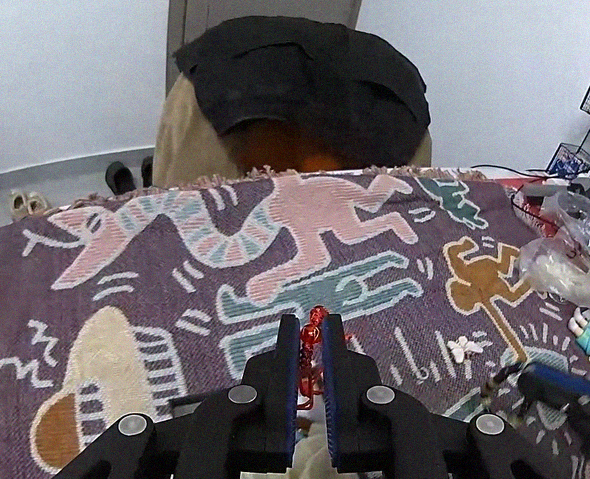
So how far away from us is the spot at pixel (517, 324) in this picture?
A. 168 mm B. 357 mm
B. 357 mm
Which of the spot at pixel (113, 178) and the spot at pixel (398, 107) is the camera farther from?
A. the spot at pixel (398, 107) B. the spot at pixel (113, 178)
B. the spot at pixel (113, 178)
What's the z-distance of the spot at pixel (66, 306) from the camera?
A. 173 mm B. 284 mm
B. 284 mm
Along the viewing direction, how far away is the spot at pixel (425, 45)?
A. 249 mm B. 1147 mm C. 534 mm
B. 1147 mm
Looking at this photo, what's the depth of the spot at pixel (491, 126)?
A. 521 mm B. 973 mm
B. 973 mm
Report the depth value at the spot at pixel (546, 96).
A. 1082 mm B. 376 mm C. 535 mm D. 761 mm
D. 761 mm
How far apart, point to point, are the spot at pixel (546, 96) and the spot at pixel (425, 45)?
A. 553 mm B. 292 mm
A. 553 mm
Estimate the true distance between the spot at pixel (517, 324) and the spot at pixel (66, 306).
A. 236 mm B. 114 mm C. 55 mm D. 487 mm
D. 487 mm
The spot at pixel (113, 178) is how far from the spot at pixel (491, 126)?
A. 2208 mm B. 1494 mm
B. 1494 mm
